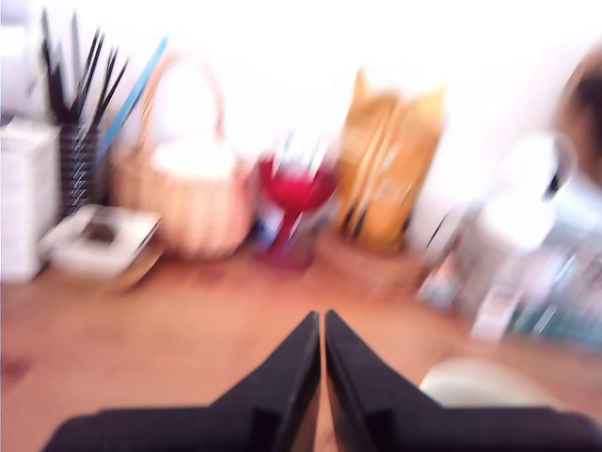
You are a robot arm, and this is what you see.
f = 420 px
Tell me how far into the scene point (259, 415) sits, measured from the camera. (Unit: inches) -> 2.5 in
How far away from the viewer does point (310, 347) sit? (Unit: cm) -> 10.6 cm
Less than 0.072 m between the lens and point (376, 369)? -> No
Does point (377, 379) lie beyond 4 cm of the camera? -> Yes
